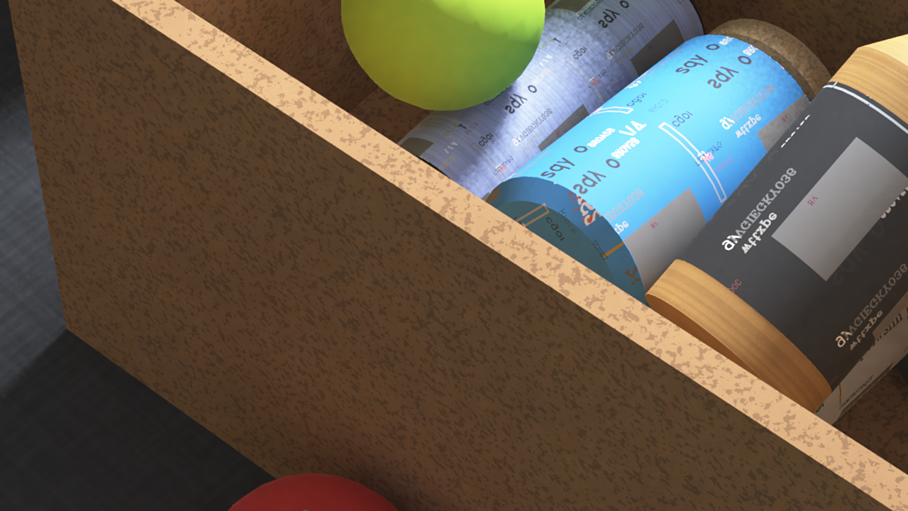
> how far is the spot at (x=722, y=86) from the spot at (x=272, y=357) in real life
18.2 centimetres
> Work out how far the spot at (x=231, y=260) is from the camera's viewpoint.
116.1 centimetres
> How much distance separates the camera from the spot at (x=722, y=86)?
117.9 centimetres
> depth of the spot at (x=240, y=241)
114.7 centimetres
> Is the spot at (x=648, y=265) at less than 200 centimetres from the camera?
yes
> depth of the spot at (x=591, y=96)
123.6 centimetres
